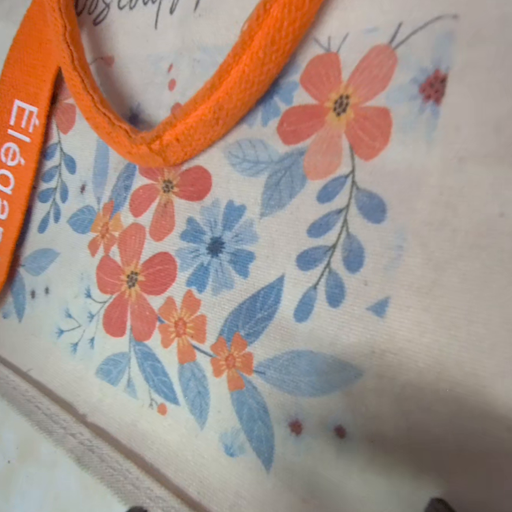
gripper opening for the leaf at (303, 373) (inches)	0.5
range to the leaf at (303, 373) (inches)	4.8
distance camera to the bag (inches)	4.6
